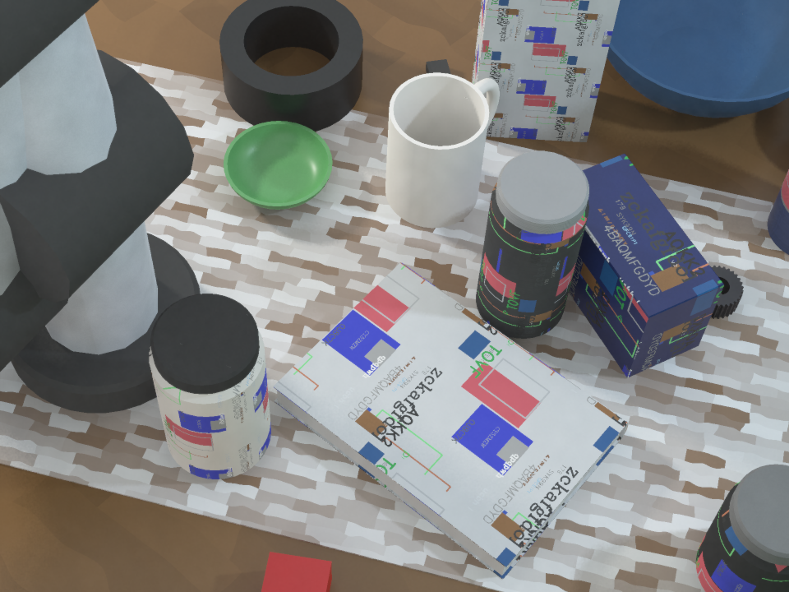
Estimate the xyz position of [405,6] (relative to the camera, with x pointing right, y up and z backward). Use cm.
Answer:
(1.0, 25.0, -120.5)

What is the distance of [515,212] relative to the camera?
905 millimetres

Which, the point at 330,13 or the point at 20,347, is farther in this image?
the point at 330,13

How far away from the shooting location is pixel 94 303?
0.912m

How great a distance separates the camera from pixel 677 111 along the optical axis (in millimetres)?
1113

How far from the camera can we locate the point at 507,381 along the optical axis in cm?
97.7

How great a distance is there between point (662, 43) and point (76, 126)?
1.911 ft

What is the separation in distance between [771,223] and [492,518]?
342 millimetres

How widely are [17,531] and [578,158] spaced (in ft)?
1.695

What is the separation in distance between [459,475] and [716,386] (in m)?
0.209

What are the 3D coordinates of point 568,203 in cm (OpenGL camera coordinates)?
(11.3, 6.0, -90.9)

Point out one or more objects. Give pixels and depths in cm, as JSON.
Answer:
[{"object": "bowl", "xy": [278, 164], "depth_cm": 109.8}, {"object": "jar", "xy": [211, 385], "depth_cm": 84.5}]

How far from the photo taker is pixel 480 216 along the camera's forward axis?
1083mm

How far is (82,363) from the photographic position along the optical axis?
3.145ft

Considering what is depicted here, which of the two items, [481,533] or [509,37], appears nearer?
[481,533]

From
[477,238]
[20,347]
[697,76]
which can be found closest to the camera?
[20,347]

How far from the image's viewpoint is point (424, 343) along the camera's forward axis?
0.992 metres

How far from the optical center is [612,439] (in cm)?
95.6
